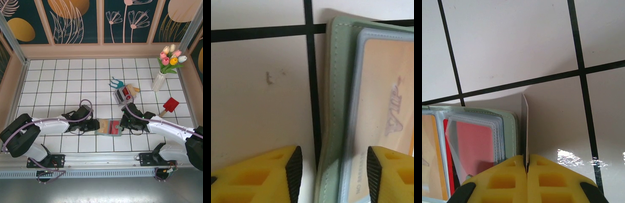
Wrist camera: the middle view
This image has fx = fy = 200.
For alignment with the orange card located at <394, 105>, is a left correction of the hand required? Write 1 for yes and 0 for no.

0

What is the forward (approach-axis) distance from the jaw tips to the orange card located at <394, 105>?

2.6 cm

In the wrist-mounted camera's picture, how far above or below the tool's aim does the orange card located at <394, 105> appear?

up: 1.0 cm

